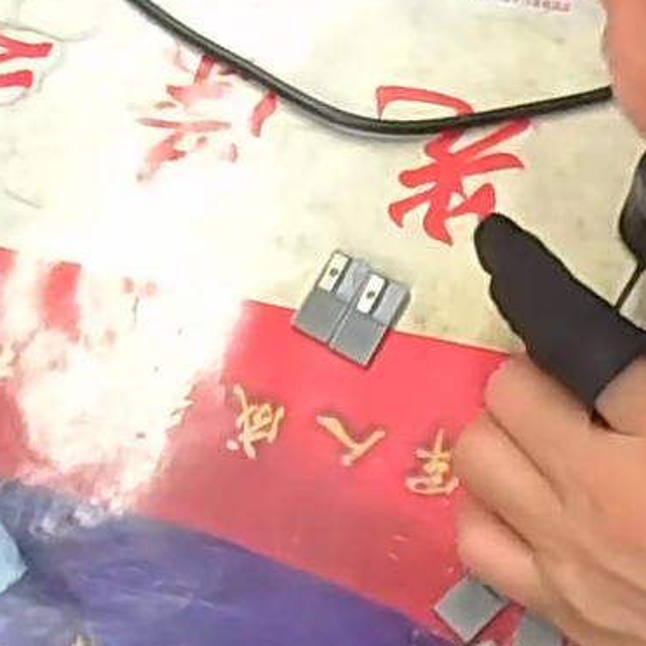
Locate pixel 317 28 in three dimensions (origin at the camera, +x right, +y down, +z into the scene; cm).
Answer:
(-0.2, -9.8, 35.2)

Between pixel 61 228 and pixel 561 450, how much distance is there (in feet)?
0.553

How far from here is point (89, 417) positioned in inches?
12.42

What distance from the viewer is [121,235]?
33.3 cm

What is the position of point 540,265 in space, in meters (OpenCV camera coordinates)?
(0.057, -0.015, 0.275)

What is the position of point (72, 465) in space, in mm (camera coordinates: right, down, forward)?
(-73, 41, 311)

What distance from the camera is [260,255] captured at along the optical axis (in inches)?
13.03

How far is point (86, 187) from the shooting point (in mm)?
337

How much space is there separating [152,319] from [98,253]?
28 mm

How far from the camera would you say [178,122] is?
0.345m

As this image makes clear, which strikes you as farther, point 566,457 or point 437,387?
point 437,387

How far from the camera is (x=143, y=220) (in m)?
0.335

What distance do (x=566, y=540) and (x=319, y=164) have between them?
0.145 meters

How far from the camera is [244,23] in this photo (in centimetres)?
35.1

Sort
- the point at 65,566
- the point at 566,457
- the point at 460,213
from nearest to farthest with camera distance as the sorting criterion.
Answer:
the point at 566,457
the point at 65,566
the point at 460,213

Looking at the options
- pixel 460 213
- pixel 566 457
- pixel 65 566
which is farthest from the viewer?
pixel 460 213

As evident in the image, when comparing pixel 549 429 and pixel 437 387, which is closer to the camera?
pixel 549 429

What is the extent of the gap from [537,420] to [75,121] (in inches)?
7.03

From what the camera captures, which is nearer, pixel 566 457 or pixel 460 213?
pixel 566 457

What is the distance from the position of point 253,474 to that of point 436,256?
8.8cm

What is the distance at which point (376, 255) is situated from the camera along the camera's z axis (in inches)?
13.08

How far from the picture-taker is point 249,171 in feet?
1.110
